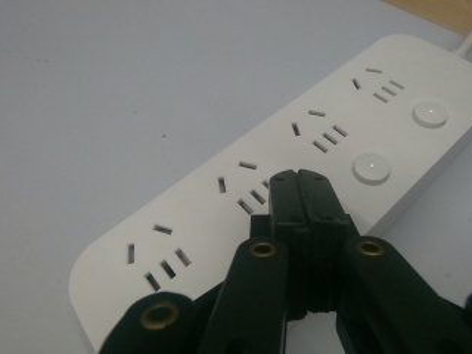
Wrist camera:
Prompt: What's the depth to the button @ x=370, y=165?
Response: ~129 mm

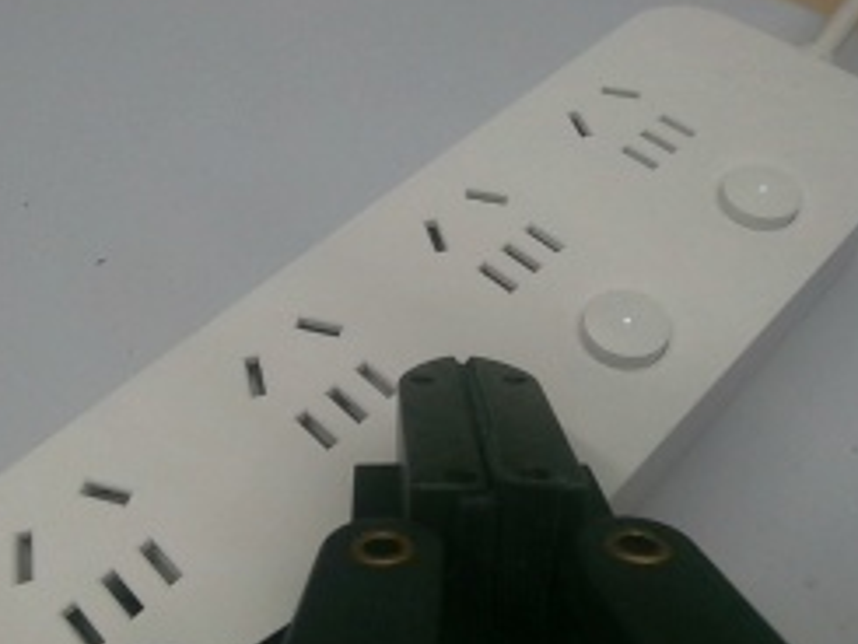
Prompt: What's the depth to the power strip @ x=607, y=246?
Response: ~135 mm

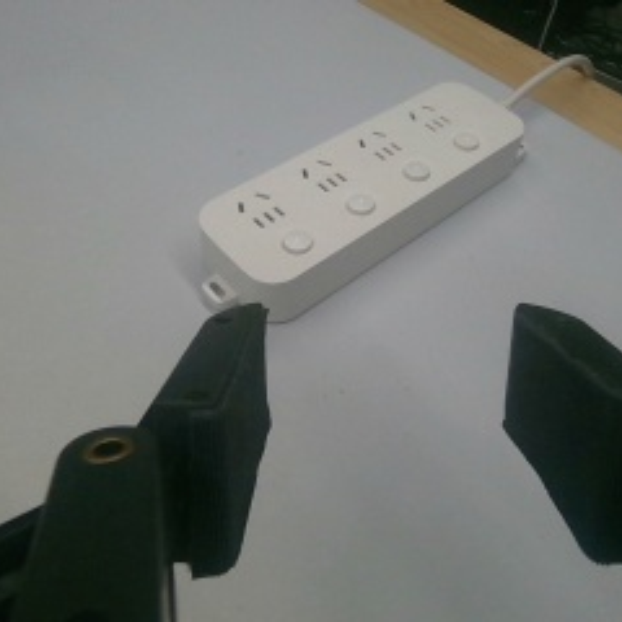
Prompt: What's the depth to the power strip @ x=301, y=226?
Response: ~280 mm

